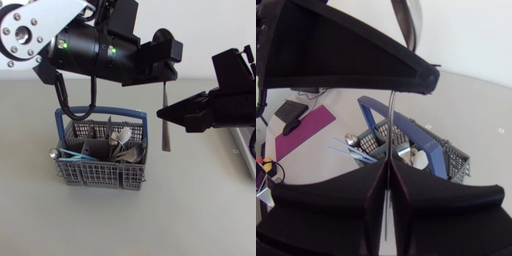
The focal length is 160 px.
Given the basket at (454, 160) and the point at (509, 52), the farther one from the lens is the point at (509, 52).
The point at (507, 76) is at a depth of 19.5 inches.
In this image, the depth of the point at (427, 7) is roughly 23.2 inches.
From where the picture was taken, the point at (355, 109) is about 28.6 inches away.
The distance from the basket at (454, 160) to the point at (507, 76) is 20.3 inches.
